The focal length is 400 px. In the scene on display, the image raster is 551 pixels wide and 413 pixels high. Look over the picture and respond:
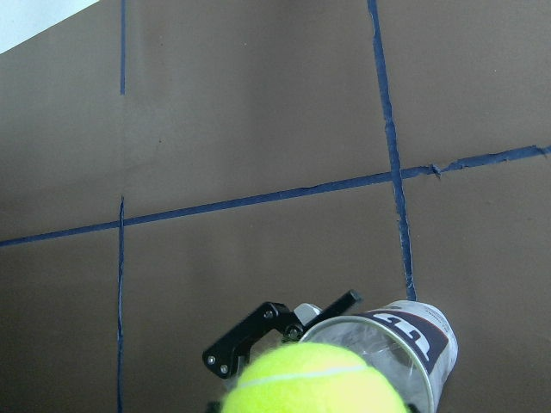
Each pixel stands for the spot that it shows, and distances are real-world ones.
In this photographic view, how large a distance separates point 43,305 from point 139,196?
26.1cm

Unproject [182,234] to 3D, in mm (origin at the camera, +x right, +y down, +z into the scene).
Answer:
(-126, 39, 536)

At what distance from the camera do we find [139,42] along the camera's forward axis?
0.635m

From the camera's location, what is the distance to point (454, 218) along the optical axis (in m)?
0.384

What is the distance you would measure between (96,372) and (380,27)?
0.592 m

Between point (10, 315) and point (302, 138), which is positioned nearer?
point (302, 138)

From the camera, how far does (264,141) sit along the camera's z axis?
0.497 meters

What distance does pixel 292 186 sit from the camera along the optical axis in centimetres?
47.1

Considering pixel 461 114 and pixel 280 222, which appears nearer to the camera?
pixel 461 114

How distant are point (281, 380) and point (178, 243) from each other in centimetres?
42.7

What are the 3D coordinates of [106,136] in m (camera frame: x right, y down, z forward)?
(-0.273, -0.111, 0.638)

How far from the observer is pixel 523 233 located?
0.356 meters

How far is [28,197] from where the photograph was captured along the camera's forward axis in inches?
27.99

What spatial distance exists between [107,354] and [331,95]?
0.470m

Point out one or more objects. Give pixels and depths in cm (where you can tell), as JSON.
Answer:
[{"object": "ball", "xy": [313, 379], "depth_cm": 12.7}, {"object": "holder", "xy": [413, 331]}]

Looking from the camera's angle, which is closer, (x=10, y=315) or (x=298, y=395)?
(x=298, y=395)

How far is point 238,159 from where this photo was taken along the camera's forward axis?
0.512 metres

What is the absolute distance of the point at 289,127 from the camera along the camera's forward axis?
0.484 metres
